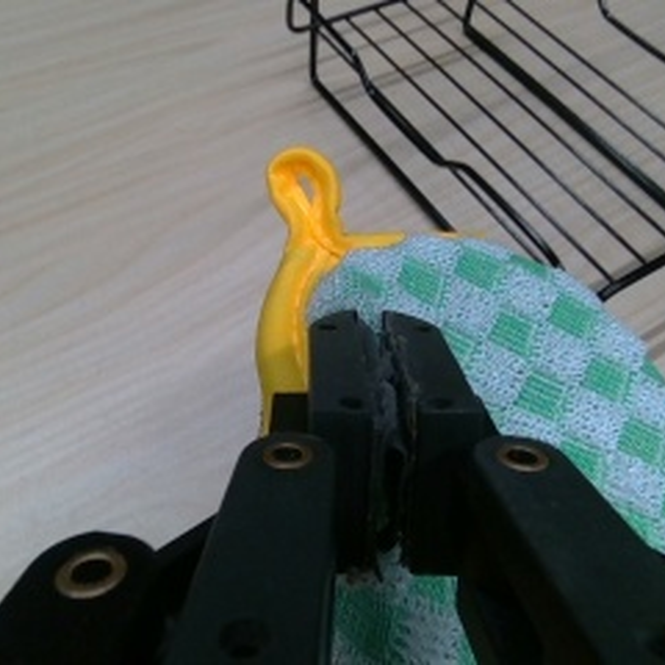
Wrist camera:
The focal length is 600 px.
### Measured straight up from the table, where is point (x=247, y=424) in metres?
0.000

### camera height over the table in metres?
0.211

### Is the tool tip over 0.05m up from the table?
Yes

